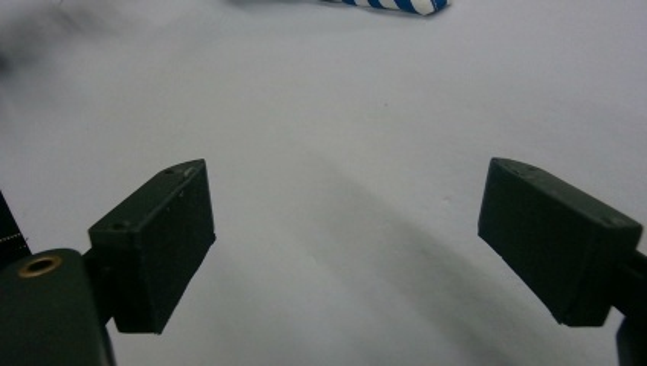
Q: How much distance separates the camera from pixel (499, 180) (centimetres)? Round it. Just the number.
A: 9
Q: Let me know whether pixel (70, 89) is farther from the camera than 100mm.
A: Yep.
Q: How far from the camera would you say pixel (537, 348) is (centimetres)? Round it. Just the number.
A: 11
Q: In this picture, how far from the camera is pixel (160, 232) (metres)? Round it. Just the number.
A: 0.07
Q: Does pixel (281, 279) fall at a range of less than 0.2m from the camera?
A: Yep.
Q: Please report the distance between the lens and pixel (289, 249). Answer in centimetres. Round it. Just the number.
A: 15
